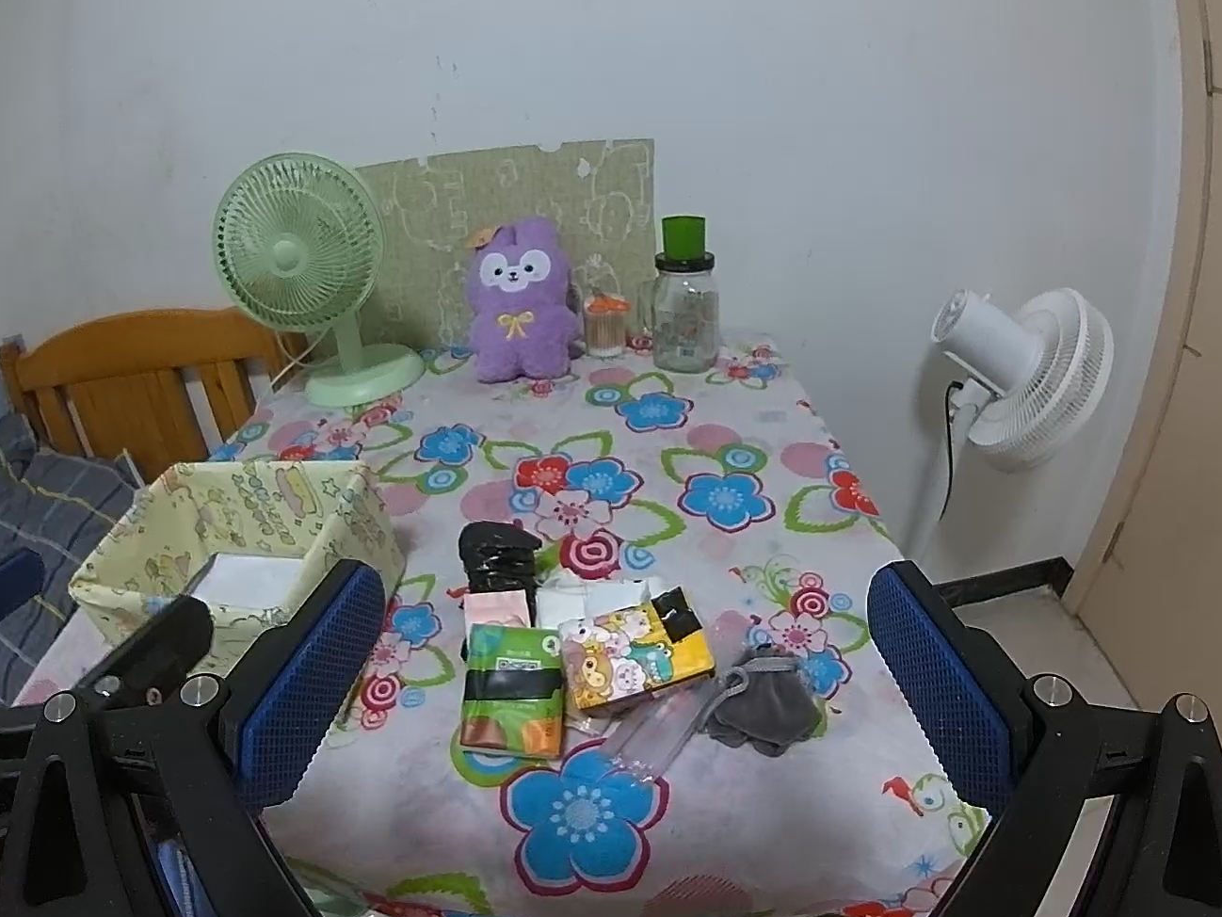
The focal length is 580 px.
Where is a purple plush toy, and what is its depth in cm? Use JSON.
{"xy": [523, 326], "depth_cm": 69.8}
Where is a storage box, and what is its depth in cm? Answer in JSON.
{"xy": [204, 525], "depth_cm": 38.7}
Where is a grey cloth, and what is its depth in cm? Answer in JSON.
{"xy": [763, 708], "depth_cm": 26.4}
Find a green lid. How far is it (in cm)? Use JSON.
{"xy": [680, 232], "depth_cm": 65.4}
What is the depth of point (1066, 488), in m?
1.02
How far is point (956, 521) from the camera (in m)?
1.04
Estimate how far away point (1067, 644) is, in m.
1.00
